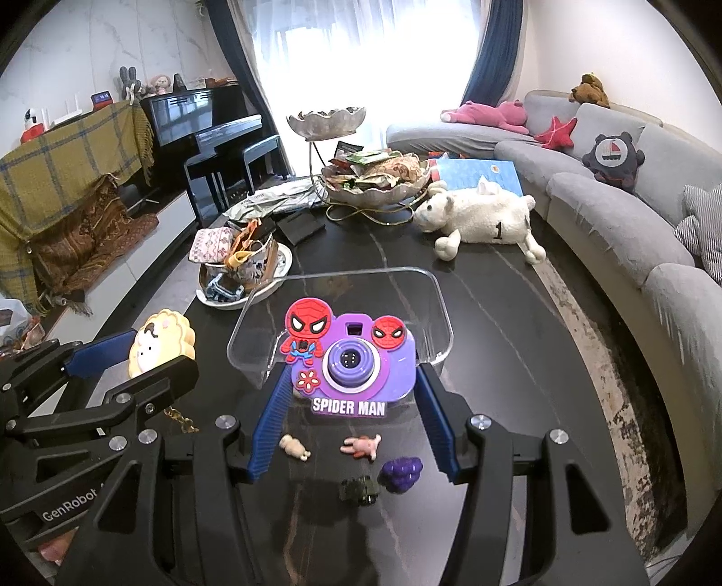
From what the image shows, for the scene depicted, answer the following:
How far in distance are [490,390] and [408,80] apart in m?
2.762

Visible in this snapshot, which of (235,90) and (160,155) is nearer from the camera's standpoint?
(160,155)

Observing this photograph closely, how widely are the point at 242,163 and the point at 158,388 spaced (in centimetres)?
212.1

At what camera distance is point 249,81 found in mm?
1935

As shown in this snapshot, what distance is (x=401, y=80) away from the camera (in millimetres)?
2017

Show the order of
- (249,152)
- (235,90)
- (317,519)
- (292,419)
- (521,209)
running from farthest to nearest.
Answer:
(235,90)
(249,152)
(521,209)
(292,419)
(317,519)

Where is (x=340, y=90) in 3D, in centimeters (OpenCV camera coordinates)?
(-12.0, -192.0, 210.2)

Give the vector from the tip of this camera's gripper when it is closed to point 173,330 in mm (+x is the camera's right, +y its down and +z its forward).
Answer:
(-103, -16, 2)

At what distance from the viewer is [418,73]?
1950mm

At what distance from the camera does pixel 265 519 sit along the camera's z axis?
210 mm

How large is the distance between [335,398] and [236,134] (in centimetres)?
225.3

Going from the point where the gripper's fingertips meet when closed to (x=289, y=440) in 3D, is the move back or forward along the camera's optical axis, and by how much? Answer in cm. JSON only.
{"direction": "forward", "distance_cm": 14.0}

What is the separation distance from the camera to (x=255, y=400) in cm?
8.9

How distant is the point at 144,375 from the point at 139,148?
73.99 inches

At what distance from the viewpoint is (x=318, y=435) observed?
288mm

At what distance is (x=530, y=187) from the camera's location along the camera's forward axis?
1.171 m

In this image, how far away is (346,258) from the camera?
559 millimetres

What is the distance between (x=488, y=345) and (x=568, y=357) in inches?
5.33

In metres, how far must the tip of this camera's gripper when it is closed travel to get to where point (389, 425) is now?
0.201

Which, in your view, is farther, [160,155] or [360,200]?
[160,155]

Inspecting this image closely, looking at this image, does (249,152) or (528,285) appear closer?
(528,285)

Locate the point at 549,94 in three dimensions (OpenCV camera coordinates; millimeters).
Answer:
(1766, -1797, 1516)

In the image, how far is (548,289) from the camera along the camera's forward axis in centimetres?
96.3

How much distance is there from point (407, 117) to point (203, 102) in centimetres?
189.5

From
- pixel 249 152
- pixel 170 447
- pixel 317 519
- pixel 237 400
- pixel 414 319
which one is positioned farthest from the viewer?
pixel 249 152

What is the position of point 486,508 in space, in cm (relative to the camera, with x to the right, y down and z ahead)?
(3.0, 4.8, 4.2)

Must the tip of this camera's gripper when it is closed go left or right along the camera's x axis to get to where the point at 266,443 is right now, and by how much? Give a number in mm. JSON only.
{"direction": "left", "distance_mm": 29}
